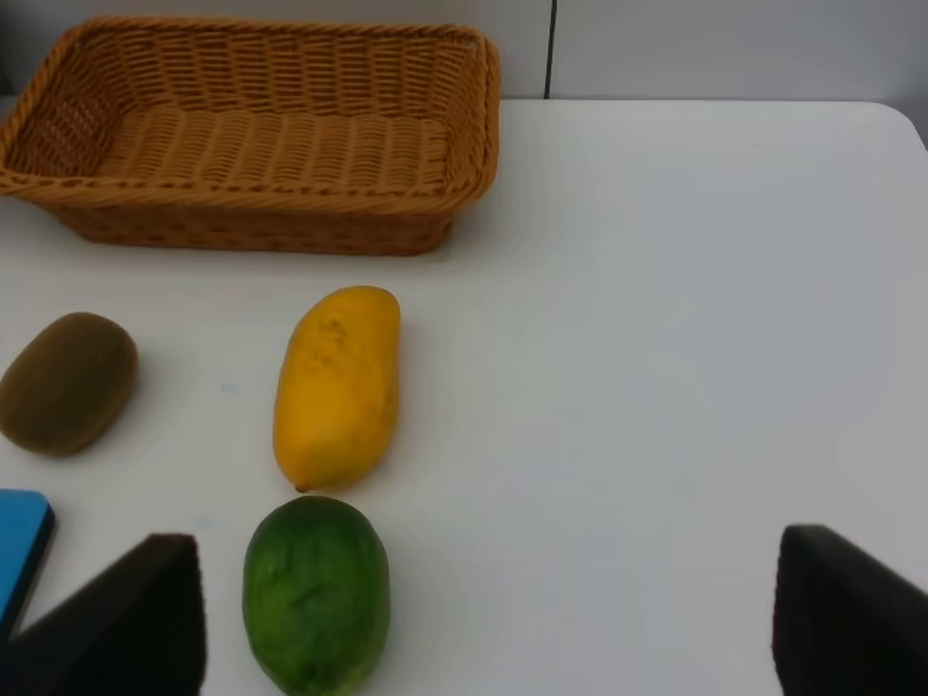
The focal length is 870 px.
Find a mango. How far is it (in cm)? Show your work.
Position in the image: (337, 383)
Edge pixels: (279, 388), (399, 388)
Size in pixels = 399 - 279 = 120 px
Actual size ≈ 5.8 cm
Depth = focal length · actual size / size in pixels = 870 · 5.8 / 120 = 42.0 cm
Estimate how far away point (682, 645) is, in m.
0.38
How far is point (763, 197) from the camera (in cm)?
56.5
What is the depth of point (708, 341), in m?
0.49
